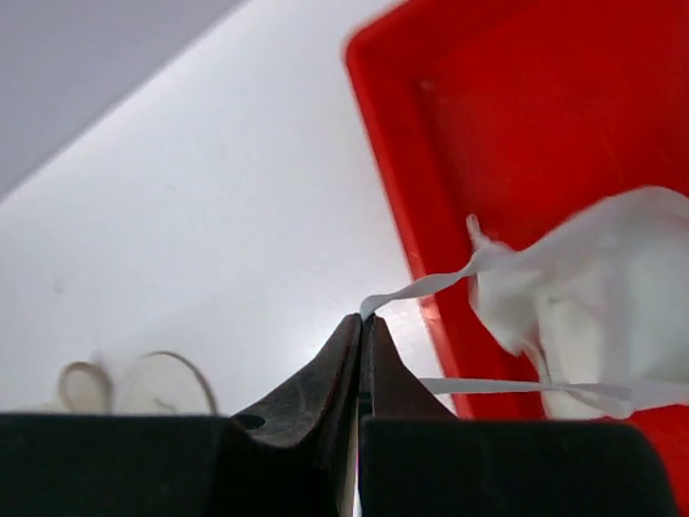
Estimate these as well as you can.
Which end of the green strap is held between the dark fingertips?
The strap held between the dark fingertips is white, not green.
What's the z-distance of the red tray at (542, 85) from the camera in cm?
39.9 centimetres
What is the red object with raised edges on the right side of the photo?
A red tray
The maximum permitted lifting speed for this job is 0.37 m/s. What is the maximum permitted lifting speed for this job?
The maximum permitted lifting speed is 0.37 m/s.
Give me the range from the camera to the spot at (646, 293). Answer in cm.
31.7 centimetres
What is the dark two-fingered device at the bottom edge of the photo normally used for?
It is normally used for grasping and moving objects.
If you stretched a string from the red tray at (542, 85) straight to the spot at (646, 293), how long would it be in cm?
18.5 centimetres
